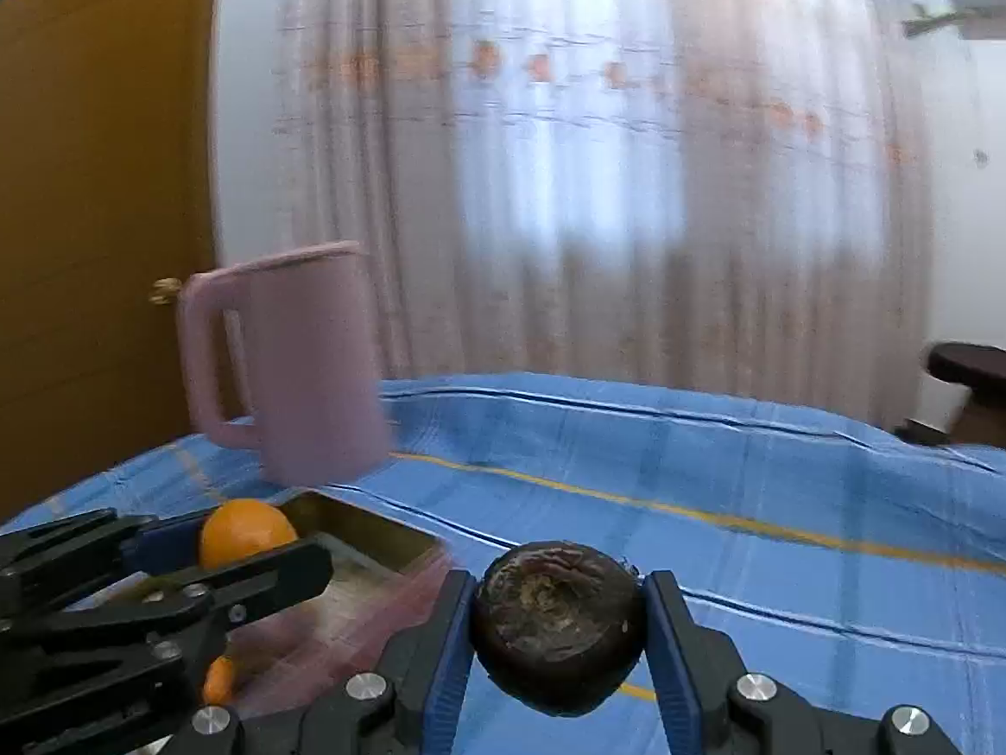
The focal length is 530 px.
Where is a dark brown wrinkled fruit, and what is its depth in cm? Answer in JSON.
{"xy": [560, 624], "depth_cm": 10.6}
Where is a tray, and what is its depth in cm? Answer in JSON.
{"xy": [377, 545], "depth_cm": 31.4}
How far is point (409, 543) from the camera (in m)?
0.295
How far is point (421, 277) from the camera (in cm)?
104.7
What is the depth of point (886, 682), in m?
0.205
